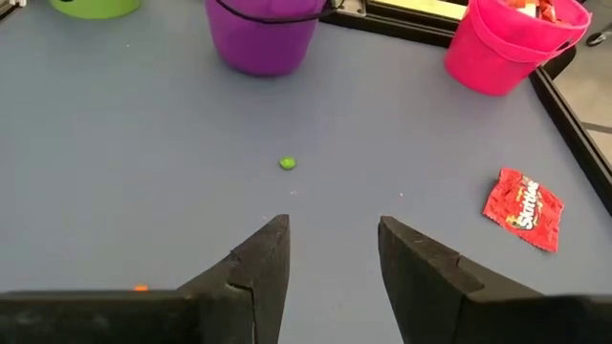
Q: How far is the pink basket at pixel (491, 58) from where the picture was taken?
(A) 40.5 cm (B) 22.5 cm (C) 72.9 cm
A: A
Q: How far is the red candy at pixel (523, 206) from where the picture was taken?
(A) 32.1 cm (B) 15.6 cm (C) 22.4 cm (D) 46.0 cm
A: A
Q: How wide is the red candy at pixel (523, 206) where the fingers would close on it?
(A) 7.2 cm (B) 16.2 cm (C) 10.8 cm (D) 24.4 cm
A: A
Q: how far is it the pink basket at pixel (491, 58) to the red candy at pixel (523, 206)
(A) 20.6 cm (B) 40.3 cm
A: A
